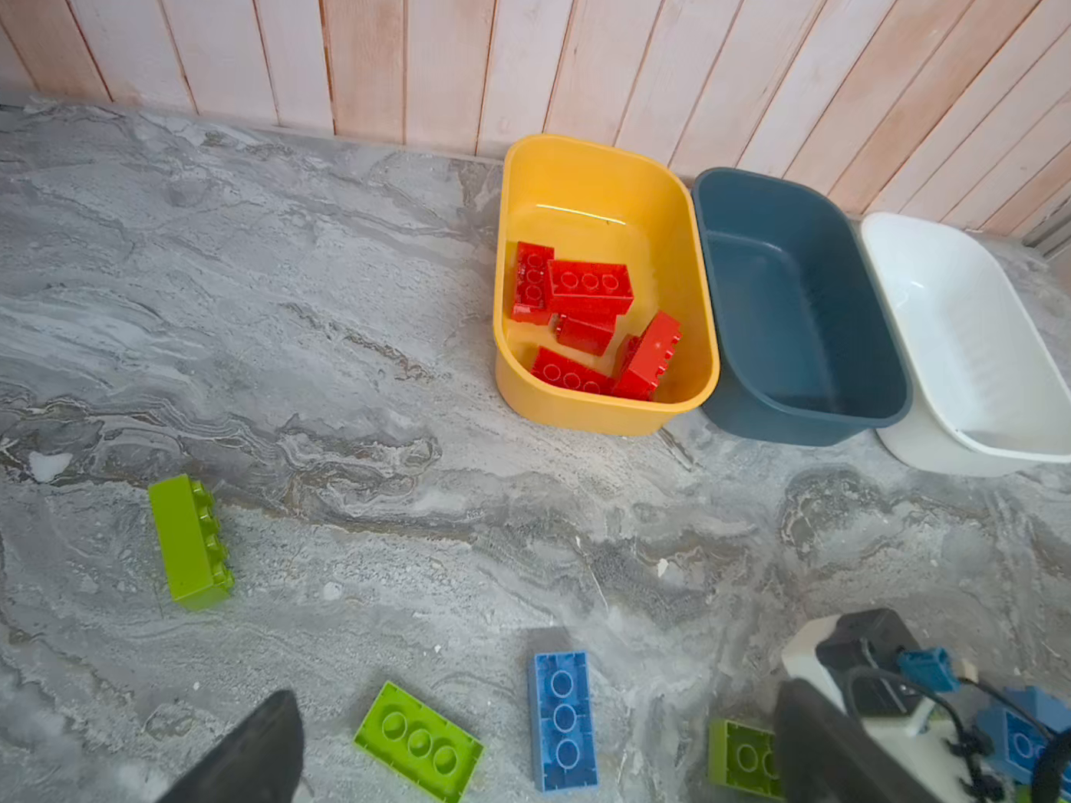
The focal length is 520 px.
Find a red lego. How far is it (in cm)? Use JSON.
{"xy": [587, 287], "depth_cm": 38.1}
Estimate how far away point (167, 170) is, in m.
0.41
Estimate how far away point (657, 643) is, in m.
0.34
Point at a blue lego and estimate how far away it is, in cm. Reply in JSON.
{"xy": [556, 670], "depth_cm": 30.1}
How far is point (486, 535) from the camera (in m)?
0.34
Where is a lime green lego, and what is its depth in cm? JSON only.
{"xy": [188, 527], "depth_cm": 27.6}
